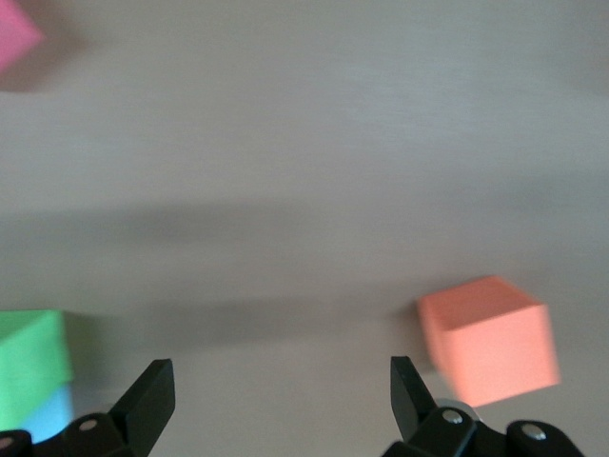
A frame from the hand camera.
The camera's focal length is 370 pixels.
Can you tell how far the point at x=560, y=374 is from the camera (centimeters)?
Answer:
Roughly 30.8 cm.
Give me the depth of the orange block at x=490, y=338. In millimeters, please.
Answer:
Maybe 239 mm.
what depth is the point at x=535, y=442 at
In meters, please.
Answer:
It's 0.091 m away.
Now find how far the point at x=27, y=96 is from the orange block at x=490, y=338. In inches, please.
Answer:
Just about 14.0 in.
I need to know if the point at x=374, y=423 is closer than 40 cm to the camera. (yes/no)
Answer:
yes
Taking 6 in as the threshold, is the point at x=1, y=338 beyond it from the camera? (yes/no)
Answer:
yes
